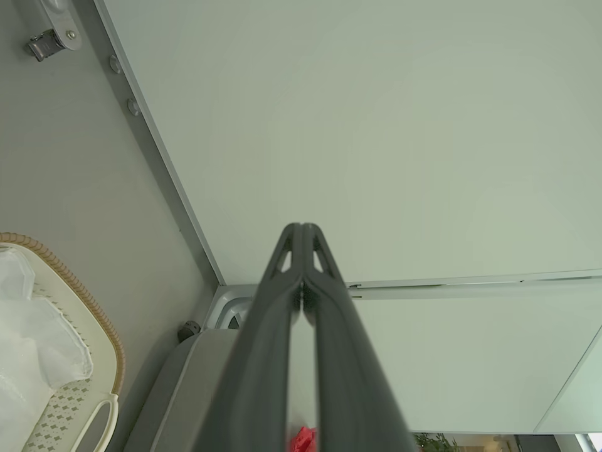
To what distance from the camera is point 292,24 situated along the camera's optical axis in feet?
1.713

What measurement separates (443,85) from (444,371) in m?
0.996

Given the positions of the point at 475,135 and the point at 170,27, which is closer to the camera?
the point at 170,27

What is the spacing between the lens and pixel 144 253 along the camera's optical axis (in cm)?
71.7

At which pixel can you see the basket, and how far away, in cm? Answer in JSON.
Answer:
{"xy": [78, 314], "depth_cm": 41.0}

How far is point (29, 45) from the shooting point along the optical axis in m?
0.428

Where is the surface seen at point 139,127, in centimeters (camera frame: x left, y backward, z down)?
(39.3, -71.9, -24.2)

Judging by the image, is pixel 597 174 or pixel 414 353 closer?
pixel 597 174

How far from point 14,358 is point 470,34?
0.854 meters

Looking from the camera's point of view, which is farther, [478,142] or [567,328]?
[567,328]

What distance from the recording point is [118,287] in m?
0.632

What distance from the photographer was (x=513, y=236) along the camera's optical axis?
29.74 inches

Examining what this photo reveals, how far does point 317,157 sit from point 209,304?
0.631 m

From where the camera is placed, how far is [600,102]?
0.549 meters

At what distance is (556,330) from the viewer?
91.8 centimetres

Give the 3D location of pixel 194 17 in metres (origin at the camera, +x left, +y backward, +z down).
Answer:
(0.193, -0.526, -0.378)

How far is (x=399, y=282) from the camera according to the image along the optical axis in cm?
89.4

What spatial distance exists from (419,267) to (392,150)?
1.187 feet
